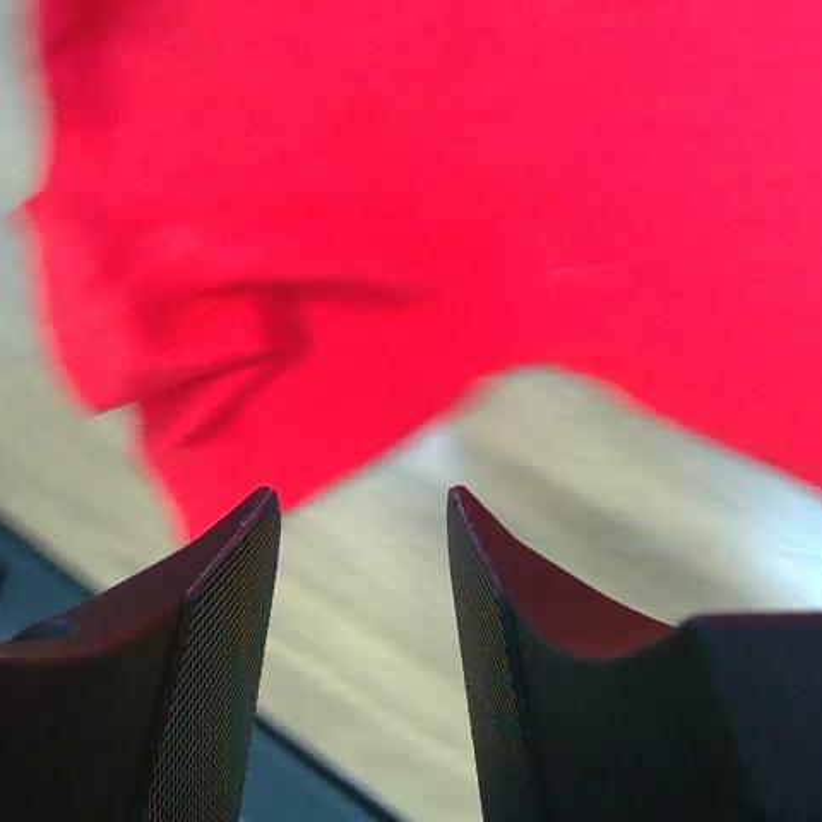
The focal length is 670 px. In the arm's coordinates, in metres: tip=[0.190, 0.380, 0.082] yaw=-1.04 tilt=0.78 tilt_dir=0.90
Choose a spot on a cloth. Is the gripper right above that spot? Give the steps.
Cloth: pixel (315, 214)
Going straight down, the gripper lands at: (438, 445)
Error right in the picture ≈ -0.037 m
Error up in the picture ≈ 0.071 m
Picture right, in the arm's axes = (cos(yaw), sin(yaw)) = (cos(-1.04), sin(-1.04)) = (0.506, -0.862)
Picture up, in the arm's axes = (-sin(yaw), cos(yaw)) = (0.862, 0.506)
Move = error right * picture right + error up * picture up = -0.037 * (0.506, -0.862) + 0.071 * (0.862, 0.506) = (0.042, 0.068) m
Target = tip + move = (0.190, 0.380) + (0.042, 0.068) = (0.232, 0.448) m
Distance to move = sqrt(0.042^2 + 0.068^2) = 0.080 m
Lined up (within 0.02 m)? 0.080 >= 0.02, so no
